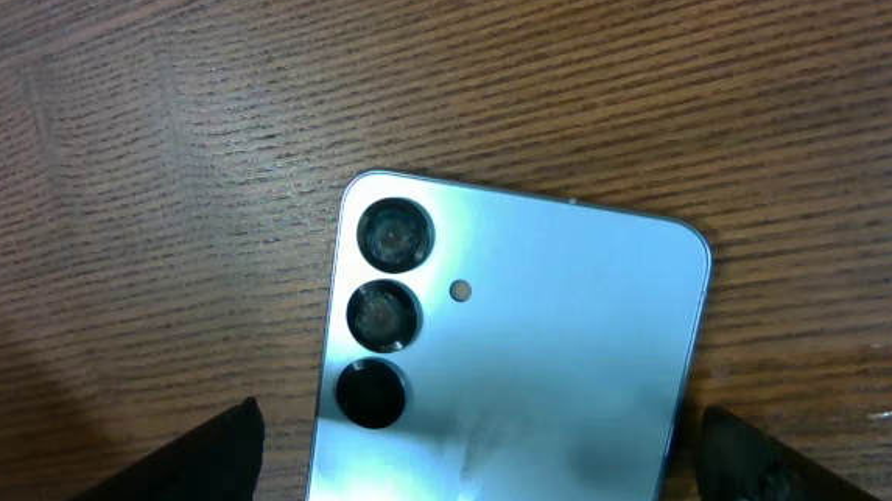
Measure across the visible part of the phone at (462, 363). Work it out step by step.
True size: about 6.9 cm
Edge pixels: (326, 346), (683, 391)
Size in the image = sqrt((683 - 326)^2 + (391 - 346)^2) = 360 px
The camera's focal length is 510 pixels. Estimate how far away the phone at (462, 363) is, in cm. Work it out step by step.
Depth = focal length * true size / size in the image = 510 * 6.9 / 360 = 9.8 cm
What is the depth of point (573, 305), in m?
0.093
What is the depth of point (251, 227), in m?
0.113
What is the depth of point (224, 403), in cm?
11.8
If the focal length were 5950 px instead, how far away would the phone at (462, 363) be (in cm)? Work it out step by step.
Depth = focal length * true size / size in the image = 5950 * 6.9 / 360 = 114.0 cm
